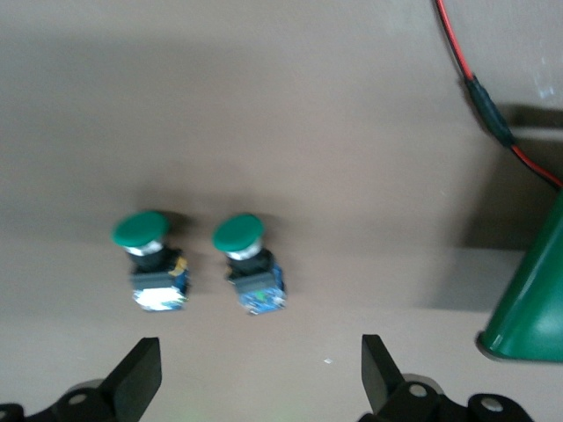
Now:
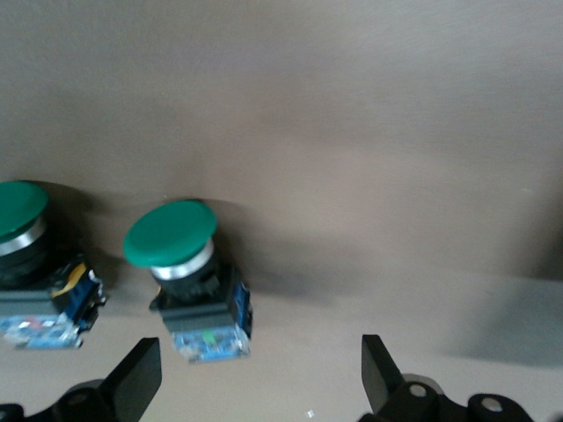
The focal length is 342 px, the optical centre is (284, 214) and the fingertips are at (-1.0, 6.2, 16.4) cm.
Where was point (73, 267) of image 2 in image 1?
[178, 259]
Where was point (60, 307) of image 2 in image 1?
[173, 283]
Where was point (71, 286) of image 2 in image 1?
[179, 270]
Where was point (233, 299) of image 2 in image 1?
[273, 271]
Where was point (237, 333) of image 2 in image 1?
[276, 292]
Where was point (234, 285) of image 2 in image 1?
[272, 263]
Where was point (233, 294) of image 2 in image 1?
[272, 268]
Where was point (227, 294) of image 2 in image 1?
[270, 267]
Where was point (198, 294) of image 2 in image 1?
[253, 267]
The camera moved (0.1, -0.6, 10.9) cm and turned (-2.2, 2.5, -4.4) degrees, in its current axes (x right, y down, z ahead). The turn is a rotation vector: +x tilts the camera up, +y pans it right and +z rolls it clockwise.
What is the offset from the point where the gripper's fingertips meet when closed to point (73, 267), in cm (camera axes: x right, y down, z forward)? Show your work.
Same point in image 1: (178, 259)
Lens distortion: small
With the camera's turn undone = (178, 259) rotated by (2.2, -2.5, 4.4) degrees = (159, 237)
Shift in x = 159 - 73 = 86 px
Pixels from centre = 159 - 284 = -125 px
Depth = (focal length * move right - pixels from centre * move ahead) / shift = (342 * 0.1 - (-125) * 10.9) / 86 = (34.2 - (-1362.5)) / 86 = 1396.7 / 86 = 16.2 cm
Right of the camera = (x - centre x) * depth / focal length = (73 - 284) * 16.2 / 342 = -10.0 cm
Down from the camera = (y - centre y) * depth / focal length = (267 - 214) * 16.2 / 342 = 2.5 cm
Offset = (right, down, depth) - fingertips = (-10.0, 2.5, 16.2) - (-1.0, 6.2, 16.4) = (-9.0, -3.7, -0.2) cm
Would the fingertips close on that exact spot? no
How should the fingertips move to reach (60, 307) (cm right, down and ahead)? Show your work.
Same point in image 1: (173, 283)
Lens distortion: small
With the camera's turn undone = (173, 283) rotated by (2.2, -2.5, 4.4) degrees = (153, 261)
Shift in x = 153 - 60 = 93 px
Pixels from centre = 153 - 284 = -131 px
Depth = (focal length * move right - pixels from centre * move ahead) / shift = (342 * 0.1 - (-131) * 10.9) / 93 = (34.2 - (-1427.9)) / 93 = 1462.1 / 93 = 15.7 cm
Right of the camera = (x - centre x) * depth / focal length = (60 - 284) * 15.7 / 342 = -10.3 cm
Down from the camera = (y - centre y) * depth / focal length = (307 - 214) * 15.7 / 342 = 4.3 cm
Offset = (right, down, depth) - fingertips = (-10.3, 4.3, 15.7) - (-1.0, 6.2, 16.4) = (-9.3, -1.9, -0.7) cm
Would the fingertips close on that exact spot? no
